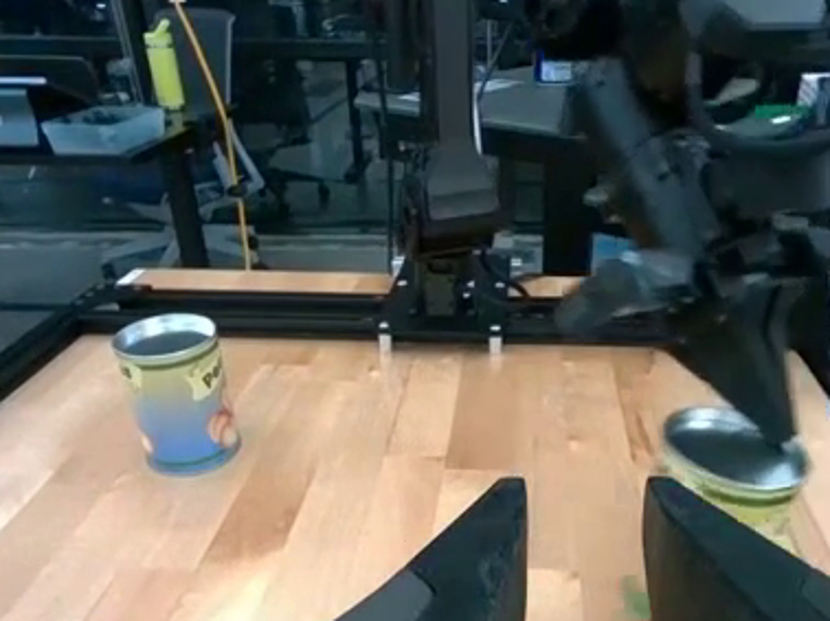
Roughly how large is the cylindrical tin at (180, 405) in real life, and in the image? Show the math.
Actual size ~ 11.7 cm
Edge pixels: (158, 316), (198, 473)
Apparent size = sqrt((198 - 158)**2 + (473 - 316)**2) = 162 px
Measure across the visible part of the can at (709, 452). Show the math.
Actual size ~ 6.8 cm
Edge pixels: (664, 429), (793, 496)
Apparent size = sqrt((793 - 664)**2 + (496 - 429)**2) = 145 px
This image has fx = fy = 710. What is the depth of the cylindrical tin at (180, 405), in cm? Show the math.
Depth = focal length * actual size / apparent size = 710 * 11.7 / 162 = 51.3 cm
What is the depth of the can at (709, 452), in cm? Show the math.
Depth = focal length * actual size / apparent size = 710 * 6.8 / 145 = 33.3 cm
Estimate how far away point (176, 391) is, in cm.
48.5
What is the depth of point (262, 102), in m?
3.398
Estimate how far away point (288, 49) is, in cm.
332.5
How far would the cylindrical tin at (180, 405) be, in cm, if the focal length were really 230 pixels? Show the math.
Depth = focal length * actual size / apparent size = 230 * 11.7 / 162 = 16.6 cm
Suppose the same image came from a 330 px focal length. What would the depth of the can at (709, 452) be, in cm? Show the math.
Depth = focal length * actual size / apparent size = 330 * 6.8 / 145 = 15.5 cm
